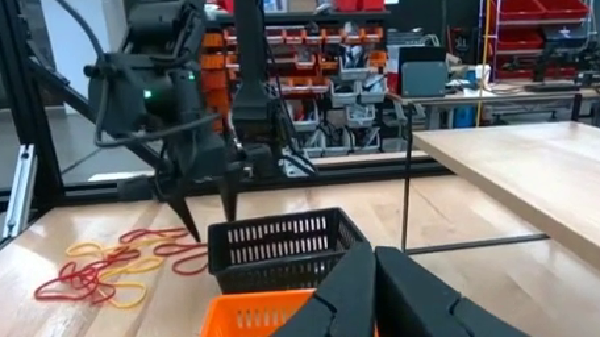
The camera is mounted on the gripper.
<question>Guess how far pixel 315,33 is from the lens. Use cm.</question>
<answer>About 225.0 centimetres from the camera.</answer>
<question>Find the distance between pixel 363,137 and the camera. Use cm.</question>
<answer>Pixel 363,137 sits about 243.7 centimetres away.</answer>
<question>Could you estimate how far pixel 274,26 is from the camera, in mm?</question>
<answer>Close to 2239 millimetres.</answer>
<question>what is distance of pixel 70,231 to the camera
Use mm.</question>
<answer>Approximately 643 millimetres.</answer>
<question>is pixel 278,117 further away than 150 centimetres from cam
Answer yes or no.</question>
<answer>No.</answer>
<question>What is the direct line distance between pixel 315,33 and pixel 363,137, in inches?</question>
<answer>It's about 24.8 inches.</answer>
